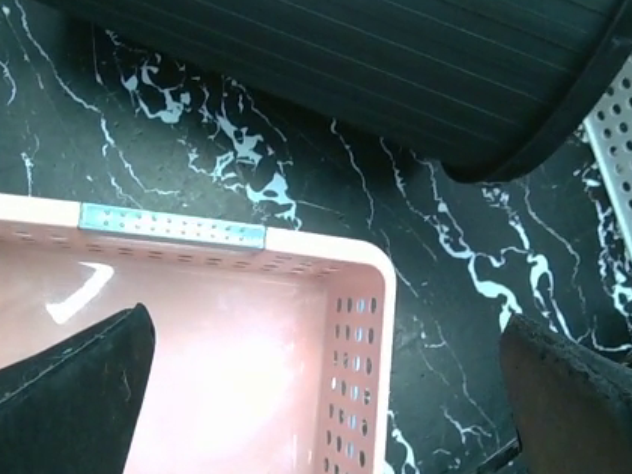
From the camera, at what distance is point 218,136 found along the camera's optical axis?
38.8cm

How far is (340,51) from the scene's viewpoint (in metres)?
0.26

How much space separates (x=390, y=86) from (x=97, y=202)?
19.8 centimetres

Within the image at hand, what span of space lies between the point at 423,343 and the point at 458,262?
64 mm

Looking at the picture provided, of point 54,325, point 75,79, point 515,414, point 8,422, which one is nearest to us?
point 8,422

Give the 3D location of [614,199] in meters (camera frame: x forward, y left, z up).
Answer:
(0.468, -0.241, 0.030)

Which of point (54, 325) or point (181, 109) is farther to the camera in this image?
point (181, 109)

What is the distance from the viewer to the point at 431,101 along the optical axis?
26.9 cm

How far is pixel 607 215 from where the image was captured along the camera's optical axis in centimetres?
46.7

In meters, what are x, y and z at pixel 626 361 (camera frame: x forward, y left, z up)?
(0.458, -0.248, -0.100)

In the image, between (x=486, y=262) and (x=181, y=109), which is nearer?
(x=181, y=109)

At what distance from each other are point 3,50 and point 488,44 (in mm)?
285

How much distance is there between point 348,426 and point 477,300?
0.17 meters

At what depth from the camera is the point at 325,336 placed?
35.2cm

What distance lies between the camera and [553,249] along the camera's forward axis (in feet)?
1.48

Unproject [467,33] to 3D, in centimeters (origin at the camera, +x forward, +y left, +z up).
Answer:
(24.0, -6.2, 8.3)

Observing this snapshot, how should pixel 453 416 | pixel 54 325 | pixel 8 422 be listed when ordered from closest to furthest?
1. pixel 8 422
2. pixel 54 325
3. pixel 453 416

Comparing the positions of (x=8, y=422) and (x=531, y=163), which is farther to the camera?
(x=531, y=163)

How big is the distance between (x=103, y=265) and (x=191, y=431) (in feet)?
0.35

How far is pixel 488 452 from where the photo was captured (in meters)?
0.42

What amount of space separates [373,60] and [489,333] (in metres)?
0.24

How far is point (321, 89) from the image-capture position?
28.9 centimetres

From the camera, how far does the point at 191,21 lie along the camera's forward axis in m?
0.28
